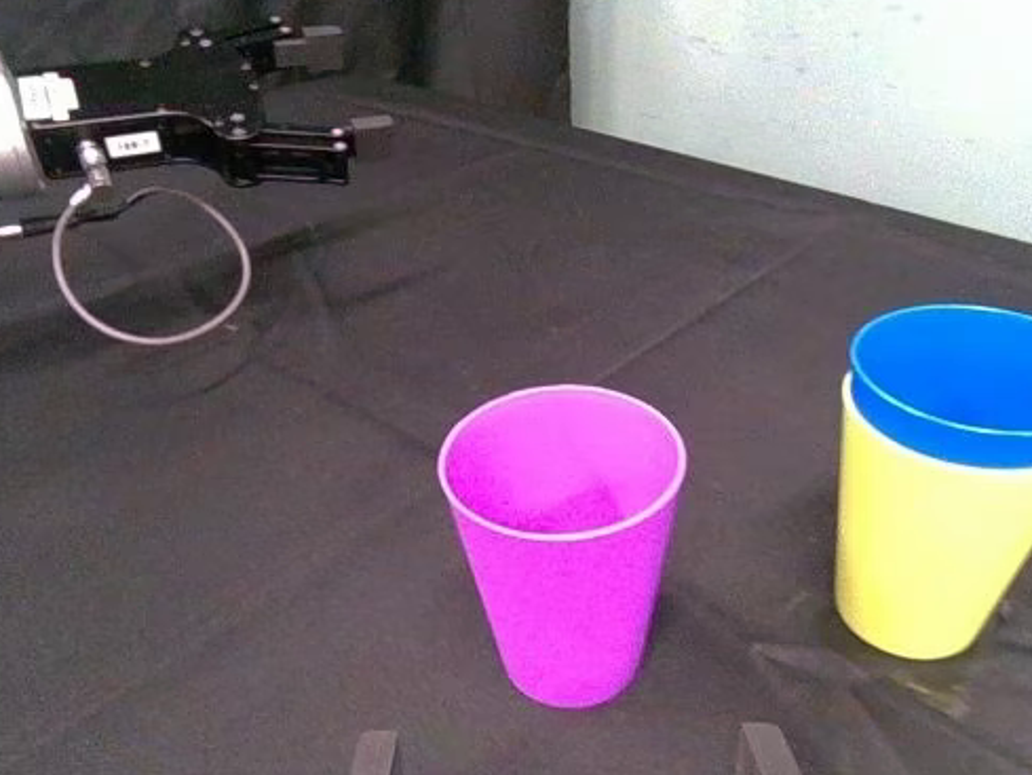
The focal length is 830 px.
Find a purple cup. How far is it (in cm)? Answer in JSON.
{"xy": [562, 476], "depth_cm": 25.2}
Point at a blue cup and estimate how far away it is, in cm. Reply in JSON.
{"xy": [969, 385], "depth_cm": 24.4}
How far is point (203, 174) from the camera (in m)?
0.65
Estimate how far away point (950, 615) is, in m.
0.24
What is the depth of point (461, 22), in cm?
87.7
